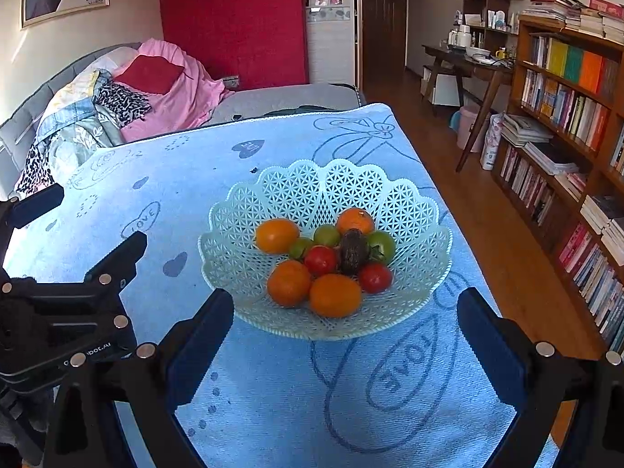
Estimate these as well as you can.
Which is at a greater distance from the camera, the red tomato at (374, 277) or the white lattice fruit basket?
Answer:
The white lattice fruit basket
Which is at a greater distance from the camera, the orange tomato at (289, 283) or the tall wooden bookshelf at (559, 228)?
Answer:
The tall wooden bookshelf
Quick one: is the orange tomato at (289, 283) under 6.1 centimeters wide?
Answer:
Yes
